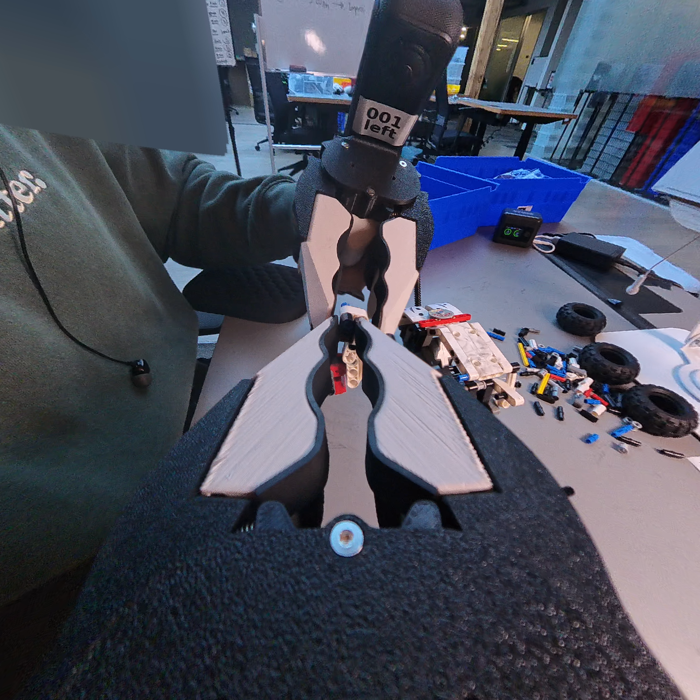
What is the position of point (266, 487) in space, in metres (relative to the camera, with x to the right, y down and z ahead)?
(-0.018, 0.030, 0.064)

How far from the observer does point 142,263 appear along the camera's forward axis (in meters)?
0.274

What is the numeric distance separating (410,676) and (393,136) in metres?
0.256

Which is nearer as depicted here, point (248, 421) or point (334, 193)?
point (248, 421)

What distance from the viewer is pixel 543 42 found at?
4840mm

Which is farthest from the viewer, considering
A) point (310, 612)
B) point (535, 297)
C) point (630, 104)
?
point (630, 104)

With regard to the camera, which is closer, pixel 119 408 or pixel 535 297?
pixel 119 408

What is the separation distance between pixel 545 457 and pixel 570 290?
35.1 cm

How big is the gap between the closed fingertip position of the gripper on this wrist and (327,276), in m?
0.036

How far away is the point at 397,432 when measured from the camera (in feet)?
0.253

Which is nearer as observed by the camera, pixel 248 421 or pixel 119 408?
pixel 248 421

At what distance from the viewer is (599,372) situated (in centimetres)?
33.0

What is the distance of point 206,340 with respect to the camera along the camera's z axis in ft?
1.295

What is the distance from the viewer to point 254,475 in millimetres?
66

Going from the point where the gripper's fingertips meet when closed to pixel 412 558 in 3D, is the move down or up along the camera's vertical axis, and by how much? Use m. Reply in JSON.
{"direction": "down", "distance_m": 0.049}

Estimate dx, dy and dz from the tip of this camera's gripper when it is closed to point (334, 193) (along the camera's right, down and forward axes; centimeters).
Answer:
(-1.0, -8.9, 4.2)

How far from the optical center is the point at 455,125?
3626mm

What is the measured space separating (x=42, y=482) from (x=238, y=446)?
14.8 centimetres

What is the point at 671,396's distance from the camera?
296 mm

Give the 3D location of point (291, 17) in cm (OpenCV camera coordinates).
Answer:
(-35.2, -199.6, 176.4)

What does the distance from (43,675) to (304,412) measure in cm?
5.8

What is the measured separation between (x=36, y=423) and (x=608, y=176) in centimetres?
596.1

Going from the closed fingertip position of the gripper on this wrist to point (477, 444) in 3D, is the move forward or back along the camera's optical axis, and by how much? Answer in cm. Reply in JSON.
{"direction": "back", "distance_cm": 7.9}

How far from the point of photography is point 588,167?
4332mm

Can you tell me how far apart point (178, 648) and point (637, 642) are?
0.067m

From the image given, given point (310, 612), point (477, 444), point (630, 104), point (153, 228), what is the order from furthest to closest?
1. point (630, 104)
2. point (153, 228)
3. point (477, 444)
4. point (310, 612)

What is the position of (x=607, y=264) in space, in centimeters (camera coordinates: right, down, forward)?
(47.8, -15.9, 54.4)
